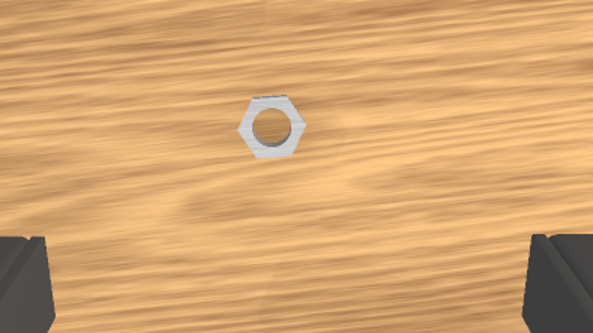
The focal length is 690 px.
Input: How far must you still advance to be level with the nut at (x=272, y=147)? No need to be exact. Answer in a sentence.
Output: The nut at (x=272, y=147) is 3 cm ahead.
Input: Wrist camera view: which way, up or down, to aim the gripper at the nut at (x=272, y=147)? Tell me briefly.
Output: Up in the wrist-cam view.
